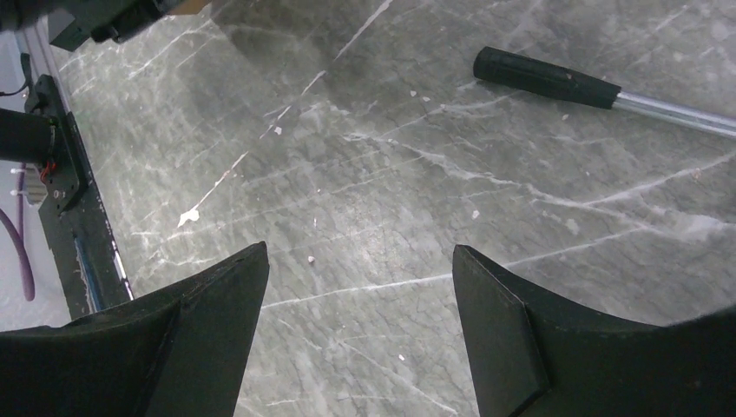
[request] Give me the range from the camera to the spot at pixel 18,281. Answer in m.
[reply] 0.526 metres
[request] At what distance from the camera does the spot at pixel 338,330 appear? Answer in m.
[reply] 0.278 metres
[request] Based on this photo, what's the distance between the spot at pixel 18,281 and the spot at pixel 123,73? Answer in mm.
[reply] 347 millimetres
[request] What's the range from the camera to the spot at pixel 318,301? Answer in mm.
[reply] 287 millimetres
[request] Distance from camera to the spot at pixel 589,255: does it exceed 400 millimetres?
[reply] no
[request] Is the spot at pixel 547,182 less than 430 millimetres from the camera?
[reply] yes
